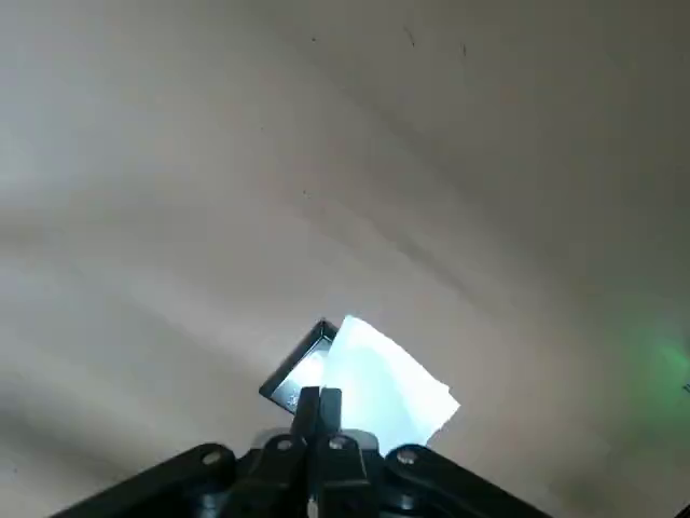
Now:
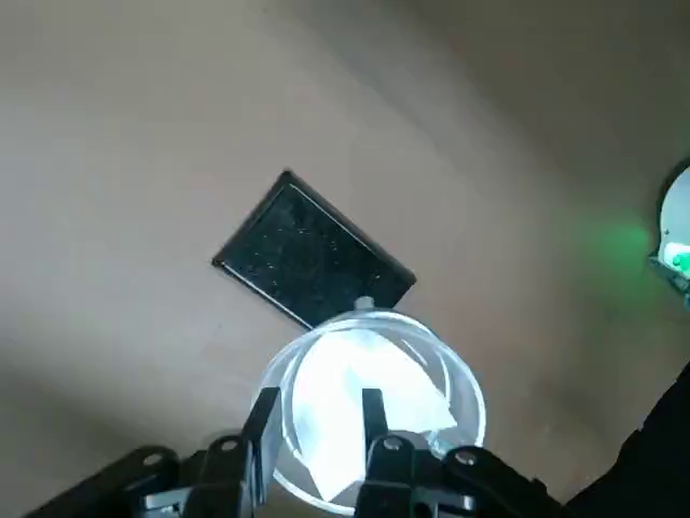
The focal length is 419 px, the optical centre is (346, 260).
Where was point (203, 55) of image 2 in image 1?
[249, 232]
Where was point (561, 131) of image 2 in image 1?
[598, 275]
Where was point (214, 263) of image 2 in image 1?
[260, 392]
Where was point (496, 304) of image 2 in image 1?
[516, 423]
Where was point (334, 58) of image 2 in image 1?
[368, 226]
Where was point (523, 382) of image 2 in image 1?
[539, 484]
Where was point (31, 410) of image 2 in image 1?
hidden
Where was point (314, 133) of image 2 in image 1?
[347, 289]
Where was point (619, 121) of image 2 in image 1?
[667, 263]
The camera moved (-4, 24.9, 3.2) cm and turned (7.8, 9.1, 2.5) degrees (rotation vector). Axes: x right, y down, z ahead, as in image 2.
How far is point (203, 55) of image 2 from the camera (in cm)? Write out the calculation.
In image 1: (249, 232)
Lens distortion: small
Corrected for the turn = (249, 232) rotated by (-7.8, -9.1, -2.5) degrees = (175, 295)
Parallax in y = 295 − 55 = 240 px
Pixels from centre = 295 − 260 = 35 px
Depth = (focal length × move down − pixels from centre × move ahead) ÷ parallax = (419 × 24.9 − 35 × 3.2) ÷ 240 = (10433.1 − 112) ÷ 240 = 10321.1 ÷ 240 = 43.0 cm
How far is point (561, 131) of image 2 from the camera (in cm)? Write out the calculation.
In image 1: (598, 275)
Lens distortion: small
Corrected for the turn = (598, 275) rotated by (-7.8, -9.1, -2.5) degrees = (519, 320)
Parallax in y = 320 − 131 = 189 px
Pixels from centre = 320 − 260 = 60 px
Depth = (focal length × move down − pixels from centre × move ahead) ÷ parallax = (419 × 24.9 − 60 × 3.2) ÷ 189 = (10433.1 − 192) ÷ 189 = 10241.1 ÷ 189 = 54.2 cm
